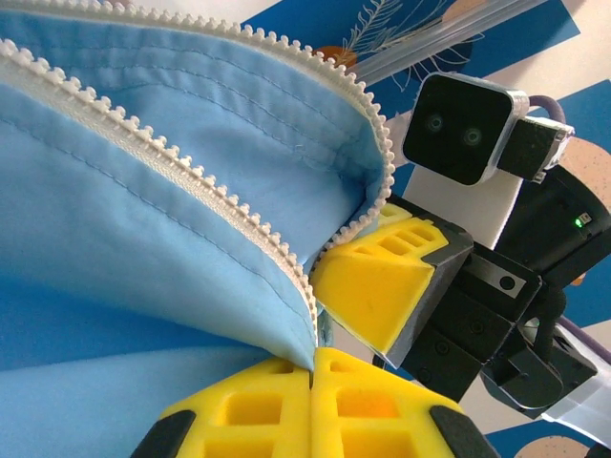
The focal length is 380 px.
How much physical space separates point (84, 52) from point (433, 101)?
13.7 cm

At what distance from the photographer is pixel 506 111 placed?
0.490 feet

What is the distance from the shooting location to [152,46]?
11.8cm

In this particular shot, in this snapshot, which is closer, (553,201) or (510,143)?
(510,143)

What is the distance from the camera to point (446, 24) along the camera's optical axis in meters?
0.798

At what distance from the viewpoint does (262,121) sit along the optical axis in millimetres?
124

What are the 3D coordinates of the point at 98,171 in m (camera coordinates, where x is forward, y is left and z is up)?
(0.075, 0.042, 0.012)

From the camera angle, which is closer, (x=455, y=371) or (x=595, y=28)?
(x=455, y=371)

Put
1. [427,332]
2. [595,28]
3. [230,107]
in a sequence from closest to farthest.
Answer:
[230,107], [427,332], [595,28]

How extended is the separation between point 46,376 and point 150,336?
0.029 meters

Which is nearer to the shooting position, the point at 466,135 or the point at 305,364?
the point at 305,364

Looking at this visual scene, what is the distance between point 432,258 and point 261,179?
0.064m

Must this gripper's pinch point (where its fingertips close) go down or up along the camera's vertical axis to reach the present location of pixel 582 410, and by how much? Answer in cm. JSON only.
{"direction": "down", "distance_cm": 9.9}

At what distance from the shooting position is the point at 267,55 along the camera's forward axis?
120mm

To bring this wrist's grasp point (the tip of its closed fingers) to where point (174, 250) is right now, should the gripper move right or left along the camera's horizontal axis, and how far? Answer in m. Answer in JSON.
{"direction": "left", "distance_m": 0.030}

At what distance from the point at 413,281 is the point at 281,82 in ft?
0.253

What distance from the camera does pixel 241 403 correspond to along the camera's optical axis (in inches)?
2.82

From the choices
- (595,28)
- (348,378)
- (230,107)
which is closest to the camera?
(348,378)

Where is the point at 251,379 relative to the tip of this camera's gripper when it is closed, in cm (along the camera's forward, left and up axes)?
(-1.9, 1.2, 0.5)

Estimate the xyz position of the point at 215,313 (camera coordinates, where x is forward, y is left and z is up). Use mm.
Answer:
(84, 20, -19)

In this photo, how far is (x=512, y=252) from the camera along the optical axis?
22.4 cm

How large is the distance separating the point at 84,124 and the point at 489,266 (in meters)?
0.161

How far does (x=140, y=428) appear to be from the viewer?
0.100m

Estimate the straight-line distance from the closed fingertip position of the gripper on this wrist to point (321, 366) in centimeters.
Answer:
1.5

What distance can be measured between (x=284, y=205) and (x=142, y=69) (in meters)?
0.062

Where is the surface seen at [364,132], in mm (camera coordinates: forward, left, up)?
(130, -20, 33)

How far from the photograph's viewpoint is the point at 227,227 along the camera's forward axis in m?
0.084
